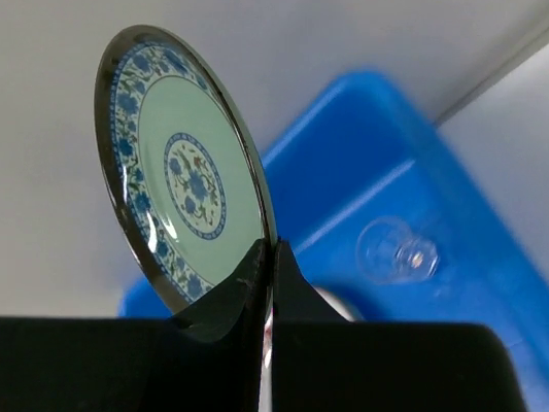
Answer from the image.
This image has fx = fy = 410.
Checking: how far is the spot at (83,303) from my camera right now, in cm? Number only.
60.6
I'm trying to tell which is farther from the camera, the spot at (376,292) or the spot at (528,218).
spot at (376,292)
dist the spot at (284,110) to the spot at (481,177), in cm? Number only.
21.3
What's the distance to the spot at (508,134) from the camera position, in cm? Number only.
39.4
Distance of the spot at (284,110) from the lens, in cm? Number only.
41.1
